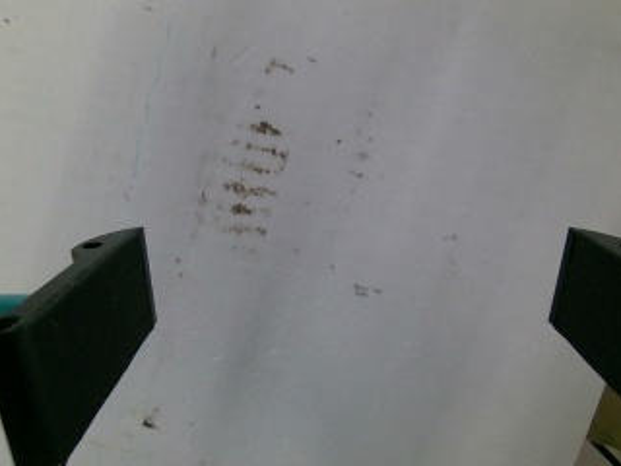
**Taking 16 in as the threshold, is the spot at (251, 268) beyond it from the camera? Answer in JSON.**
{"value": false}

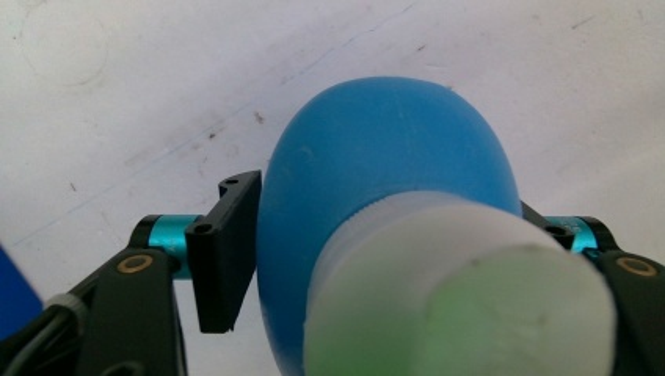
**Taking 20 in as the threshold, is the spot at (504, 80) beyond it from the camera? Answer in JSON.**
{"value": false}

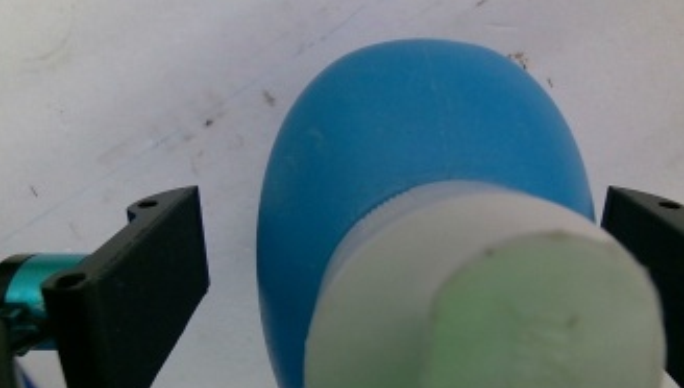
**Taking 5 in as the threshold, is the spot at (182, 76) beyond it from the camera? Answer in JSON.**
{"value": true}

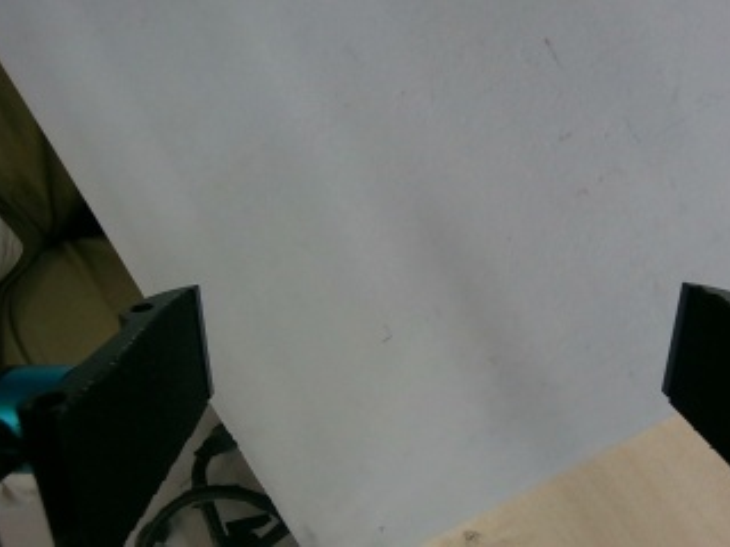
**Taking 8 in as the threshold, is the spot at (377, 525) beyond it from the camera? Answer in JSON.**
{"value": true}

